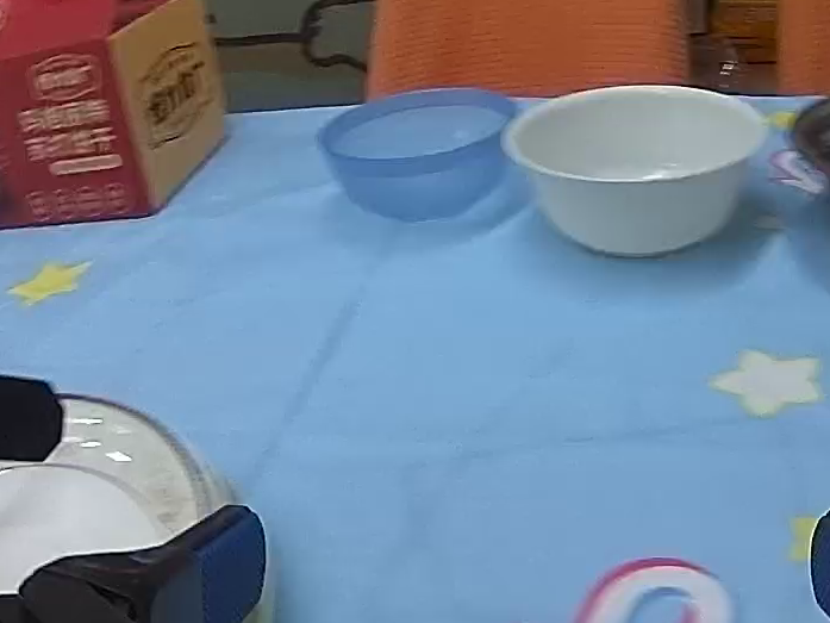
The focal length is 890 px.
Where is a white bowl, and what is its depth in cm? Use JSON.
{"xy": [663, 149], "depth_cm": 42.7}
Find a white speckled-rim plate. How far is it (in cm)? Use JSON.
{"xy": [120, 483], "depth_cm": 24.2}
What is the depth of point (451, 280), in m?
0.381
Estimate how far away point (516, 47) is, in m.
0.944
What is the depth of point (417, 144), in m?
0.467
